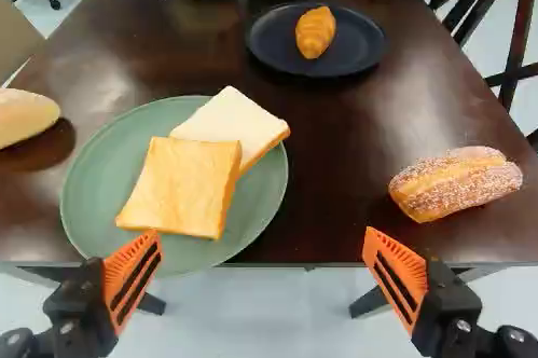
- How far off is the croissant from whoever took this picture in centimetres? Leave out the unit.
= 41.8
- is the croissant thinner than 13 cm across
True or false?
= True
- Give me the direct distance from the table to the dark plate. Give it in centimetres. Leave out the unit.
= 21.0
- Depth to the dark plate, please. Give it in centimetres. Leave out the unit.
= 44.5
